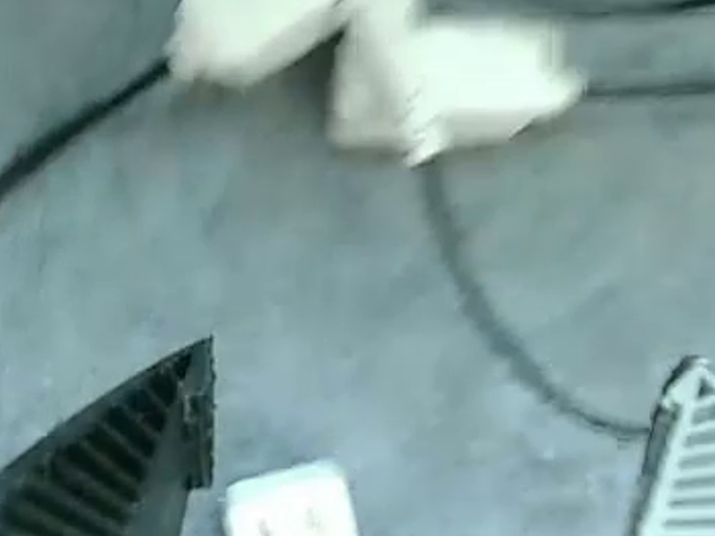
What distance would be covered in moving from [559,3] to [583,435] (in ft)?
0.377

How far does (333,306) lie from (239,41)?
77 mm

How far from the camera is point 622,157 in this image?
0.254 m

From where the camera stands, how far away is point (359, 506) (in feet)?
0.809

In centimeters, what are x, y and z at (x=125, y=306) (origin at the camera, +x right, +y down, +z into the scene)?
(-6.1, 1.0, 23.7)

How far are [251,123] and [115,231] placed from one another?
1.81 inches

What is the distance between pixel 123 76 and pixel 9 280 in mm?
61

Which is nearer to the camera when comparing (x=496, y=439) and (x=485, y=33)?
(x=485, y=33)

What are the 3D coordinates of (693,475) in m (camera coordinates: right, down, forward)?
(0.035, 0.022, 0.102)

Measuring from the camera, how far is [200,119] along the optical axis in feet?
0.783

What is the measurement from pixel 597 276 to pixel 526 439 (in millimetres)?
47

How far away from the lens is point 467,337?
250mm

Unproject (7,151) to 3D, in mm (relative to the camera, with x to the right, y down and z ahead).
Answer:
(-91, -30, 232)

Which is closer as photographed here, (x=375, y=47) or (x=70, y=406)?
(x=375, y=47)

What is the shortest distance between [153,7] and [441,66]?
7.9 centimetres

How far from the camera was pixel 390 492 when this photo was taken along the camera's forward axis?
24.8 cm

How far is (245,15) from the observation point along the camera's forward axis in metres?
0.199

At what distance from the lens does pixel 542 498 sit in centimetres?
25.3

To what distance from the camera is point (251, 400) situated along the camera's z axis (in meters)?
0.242

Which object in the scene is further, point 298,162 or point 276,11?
point 298,162

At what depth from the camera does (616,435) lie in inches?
10.08
